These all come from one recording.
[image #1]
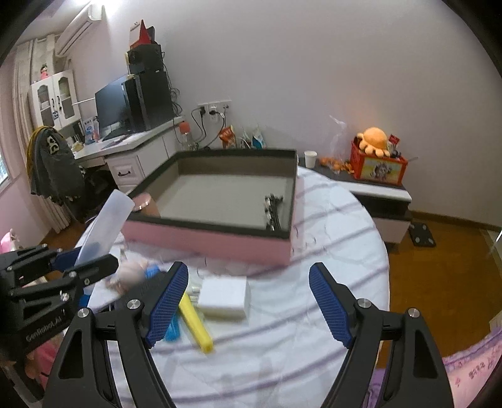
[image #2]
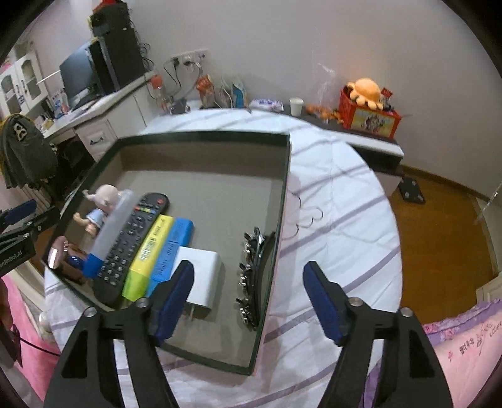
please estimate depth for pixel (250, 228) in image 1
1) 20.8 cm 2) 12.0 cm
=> 1) 20.8 cm
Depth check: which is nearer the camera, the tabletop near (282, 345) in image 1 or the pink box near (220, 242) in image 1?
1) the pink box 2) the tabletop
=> 2) the tabletop
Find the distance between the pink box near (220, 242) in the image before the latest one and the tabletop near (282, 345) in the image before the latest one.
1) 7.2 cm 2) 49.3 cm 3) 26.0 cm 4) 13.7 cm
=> 4) 13.7 cm
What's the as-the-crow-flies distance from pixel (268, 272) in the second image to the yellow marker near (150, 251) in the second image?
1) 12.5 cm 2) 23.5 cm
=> 1) 12.5 cm
